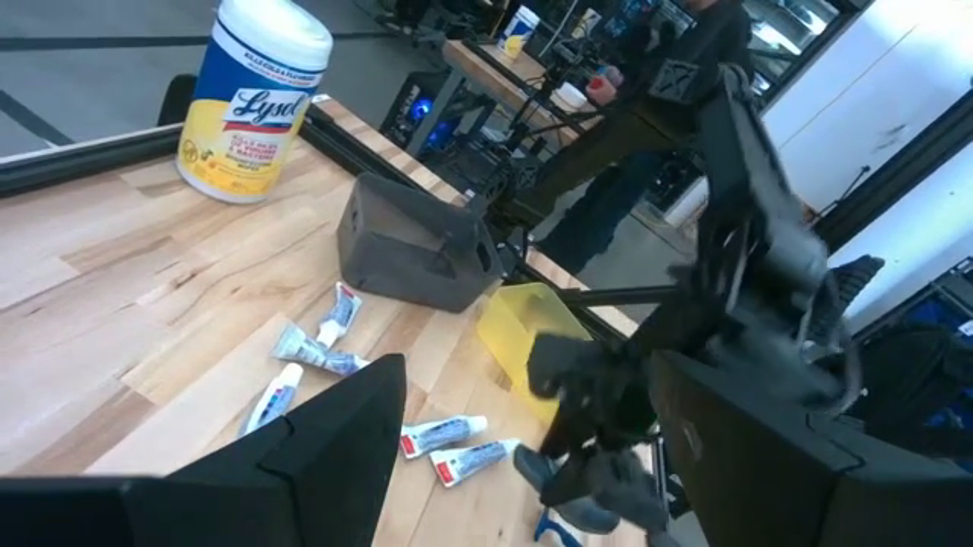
Query: Nudging the small white tube at column 336, row 321 sideways with fingers on its left side in the camera's view: toward the gripper or away from the gripper?
Result: Toward the gripper
Query: A gripper heading camera-right to come level with the small white tube at column 336, row 321 halts here. Which error is this, stopped short or overshot?
Result: Overshot
Query: If a waterline drawn on the image rose steadily from its bottom edge, which of the small white tube at column 336, row 321 or the toothpaste tube at column 431, row 435 would it reach last?
Result: The small white tube
